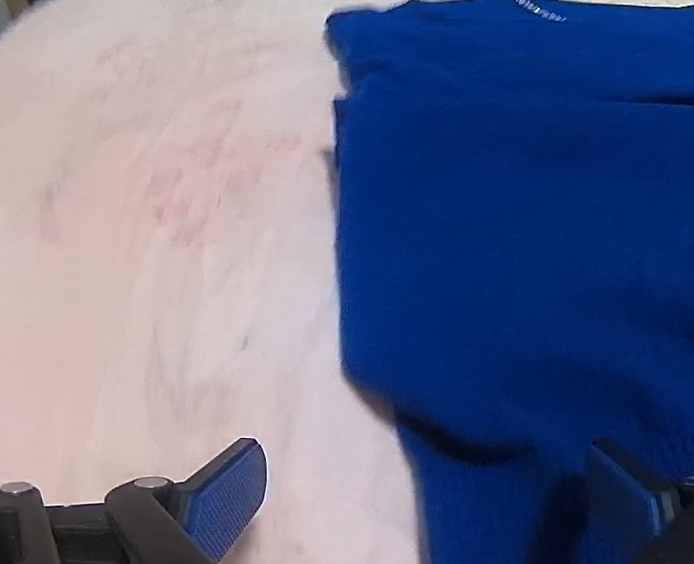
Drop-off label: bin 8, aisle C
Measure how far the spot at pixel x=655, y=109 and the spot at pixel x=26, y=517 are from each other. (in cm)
32.5

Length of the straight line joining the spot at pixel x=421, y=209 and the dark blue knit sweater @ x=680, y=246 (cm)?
11.1

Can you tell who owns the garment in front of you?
I can't tell who owns it just from looking at the photo.

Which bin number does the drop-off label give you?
Bin 8.

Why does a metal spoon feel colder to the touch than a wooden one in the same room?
Metal conducts heat away from the skin faster than wood does.

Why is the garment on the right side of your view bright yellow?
It isn't yellow; it's blue.

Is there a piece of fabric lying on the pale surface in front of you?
Yes, there is.

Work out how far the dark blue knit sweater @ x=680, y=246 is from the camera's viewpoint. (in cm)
22.1

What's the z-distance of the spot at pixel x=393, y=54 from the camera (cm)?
36.4

